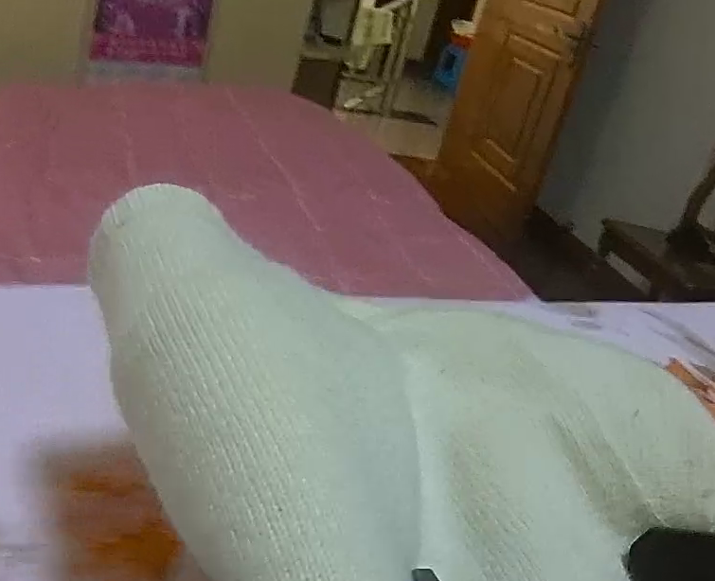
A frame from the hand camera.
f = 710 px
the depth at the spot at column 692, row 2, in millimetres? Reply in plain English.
Looking through the camera, the spot at column 692, row 2 is about 2434 millimetres away.
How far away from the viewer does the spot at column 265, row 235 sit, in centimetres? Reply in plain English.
The range from the camera to the spot at column 265, row 235 is 112.2 centimetres.
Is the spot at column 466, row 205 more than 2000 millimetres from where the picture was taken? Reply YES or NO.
YES
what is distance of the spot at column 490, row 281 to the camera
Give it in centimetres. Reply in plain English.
The spot at column 490, row 281 has a depth from the camera of 121.1 centimetres.
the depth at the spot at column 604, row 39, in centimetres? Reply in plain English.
The distance from the camera to the spot at column 604, row 39 is 284.4 centimetres.
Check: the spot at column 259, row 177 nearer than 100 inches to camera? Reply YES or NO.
YES
